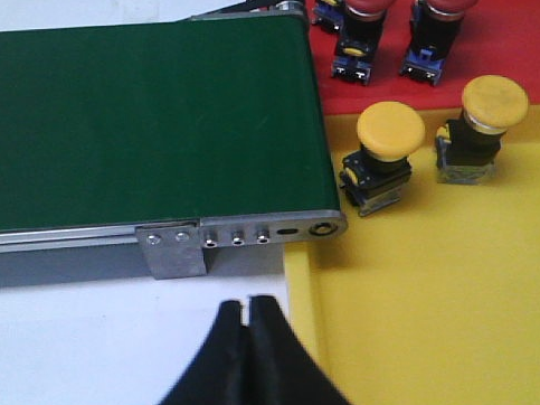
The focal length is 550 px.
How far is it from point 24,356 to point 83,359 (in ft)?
0.12

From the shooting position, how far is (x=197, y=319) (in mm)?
337

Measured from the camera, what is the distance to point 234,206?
0.29 meters

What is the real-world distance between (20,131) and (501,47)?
0.37 meters

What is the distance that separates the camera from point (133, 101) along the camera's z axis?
1.071ft

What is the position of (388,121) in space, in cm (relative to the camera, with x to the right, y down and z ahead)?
(6.7, -4.6, 31.4)

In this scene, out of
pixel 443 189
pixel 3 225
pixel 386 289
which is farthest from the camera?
pixel 443 189

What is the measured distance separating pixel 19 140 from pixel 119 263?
0.321 ft

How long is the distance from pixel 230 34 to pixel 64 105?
115 mm

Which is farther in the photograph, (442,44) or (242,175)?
(442,44)

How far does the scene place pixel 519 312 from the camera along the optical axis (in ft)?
1.12

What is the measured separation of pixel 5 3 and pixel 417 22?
13.49 inches

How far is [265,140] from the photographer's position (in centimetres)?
31.6

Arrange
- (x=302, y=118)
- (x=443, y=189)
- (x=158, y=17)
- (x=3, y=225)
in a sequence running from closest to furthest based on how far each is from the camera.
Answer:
1. (x=3, y=225)
2. (x=302, y=118)
3. (x=443, y=189)
4. (x=158, y=17)

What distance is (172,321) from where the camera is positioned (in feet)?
1.10

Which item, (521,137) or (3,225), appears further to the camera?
(521,137)

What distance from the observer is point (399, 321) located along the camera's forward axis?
0.34 m

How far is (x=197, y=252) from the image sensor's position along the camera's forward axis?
0.32 m

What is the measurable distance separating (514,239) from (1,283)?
0.33m

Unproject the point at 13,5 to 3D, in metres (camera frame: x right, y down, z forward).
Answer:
(-0.220, -0.169, 0.463)

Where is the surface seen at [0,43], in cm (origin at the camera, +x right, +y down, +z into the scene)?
(-17.2, -10.2, 34.5)

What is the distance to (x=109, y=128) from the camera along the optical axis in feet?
1.04

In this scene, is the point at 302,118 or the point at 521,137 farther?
the point at 521,137
